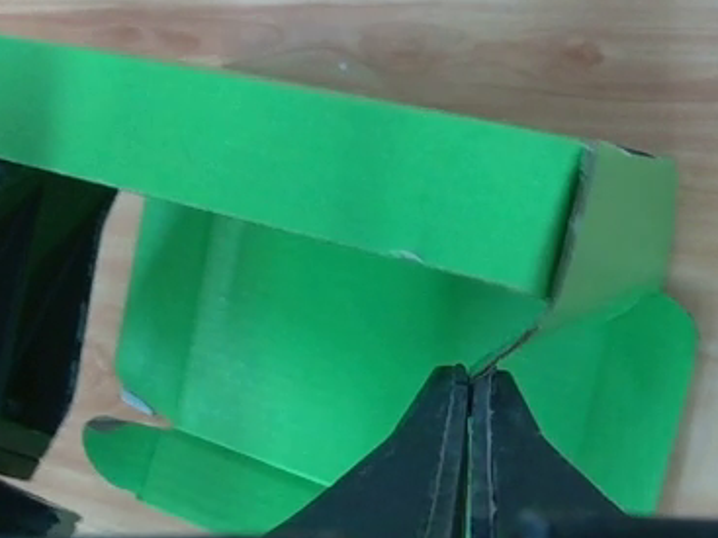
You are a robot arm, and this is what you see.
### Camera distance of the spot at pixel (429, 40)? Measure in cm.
20.9

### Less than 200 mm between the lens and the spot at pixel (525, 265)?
Yep

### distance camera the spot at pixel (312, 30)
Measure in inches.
8.8

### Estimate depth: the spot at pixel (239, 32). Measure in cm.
23.6

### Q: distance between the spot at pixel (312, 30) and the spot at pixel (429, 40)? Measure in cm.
3.4

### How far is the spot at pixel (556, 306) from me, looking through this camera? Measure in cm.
13.2

